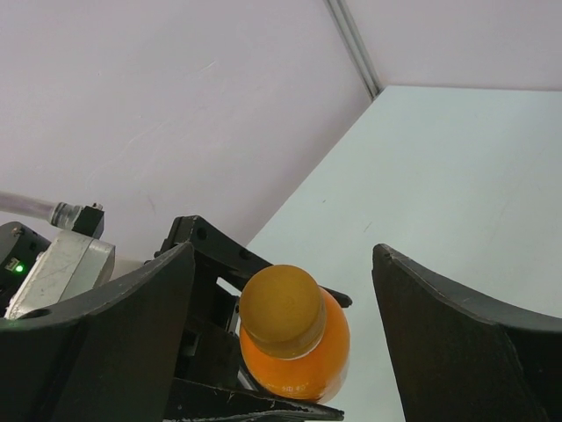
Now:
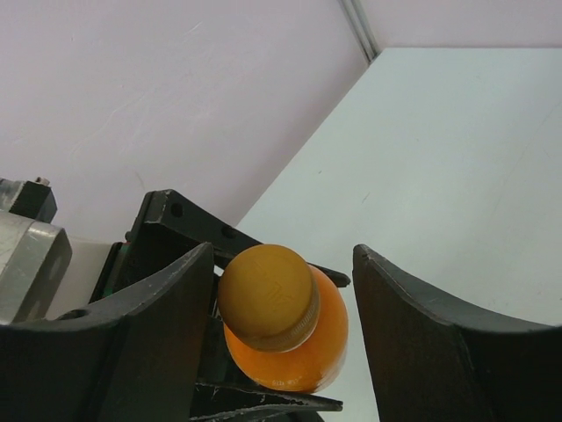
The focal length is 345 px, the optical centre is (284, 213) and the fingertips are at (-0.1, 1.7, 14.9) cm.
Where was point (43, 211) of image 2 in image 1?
[96, 231]
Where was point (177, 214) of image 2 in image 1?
[202, 237]
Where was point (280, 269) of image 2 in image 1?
[292, 283]
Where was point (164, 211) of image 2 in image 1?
[192, 234]
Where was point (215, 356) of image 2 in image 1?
[228, 364]
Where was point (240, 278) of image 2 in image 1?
[258, 293]
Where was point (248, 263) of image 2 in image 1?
[265, 280]
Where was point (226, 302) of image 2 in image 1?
[246, 314]
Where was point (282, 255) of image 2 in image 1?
[295, 274]
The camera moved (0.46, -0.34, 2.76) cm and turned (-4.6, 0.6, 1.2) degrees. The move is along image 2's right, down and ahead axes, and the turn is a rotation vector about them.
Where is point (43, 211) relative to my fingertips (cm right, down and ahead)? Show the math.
Same point in image 1: (96, 231)
Lens distortion: small
Corrected for the turn = (96, 231) rotated by (4.6, -0.6, -1.2) degrees = (92, 207)
Parallax in x = 92 - 43 = 49 px
Pixels from centre = 92 - 284 = -192 px
Depth = (focal length * move right - pixels from centre * move ahead) / parallax = (345 * 0.46 - (-192) * 2.76) / 49 = (158.7 - (-529.92)) / 49 = 688.62 / 49 = 14.1 cm
Right of the camera ~ -10.0 cm
Down from the camera ~ -0.1 cm
From the fingertips = (right, down, depth) - fingertips = (-10.0, -0.1, 14.1) - (-0.1, 1.7, 14.9) = (-9.9, -1.8, -0.8) cm
Between the fingers? no
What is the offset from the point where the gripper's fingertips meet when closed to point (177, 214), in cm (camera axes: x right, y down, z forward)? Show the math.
Same point in image 1: (202, 237)
Lens distortion: small
Corrected for the turn = (202, 237) rotated by (4.6, -0.6, -1.2) degrees = (199, 211)
Parallax in x = 199 - 177 = 22 px
Pixels from centre = 199 - 284 = -85 px
Depth = (focal length * move right - pixels from centre * move ahead) / parallax = (345 * 0.46 - (-85) * 2.76) / 22 = (158.7 - (-234.6)) / 22 = 393.3 / 22 = 17.9 cm
Right of the camera = (x - centre x) * depth / focal length = (177 - 284) * 17.9 / 345 = -5.6 cm
Down from the camera = (y - centre y) * depth / focal length = (214 - 213) * 17.9 / 345 = 0.1 cm
From the fingertips = (right, down, depth) - fingertips = (-5.6, 0.1, 17.9) - (-0.1, 1.7, 14.9) = (-5.5, -1.6, 3.0) cm
Between the fingers? no
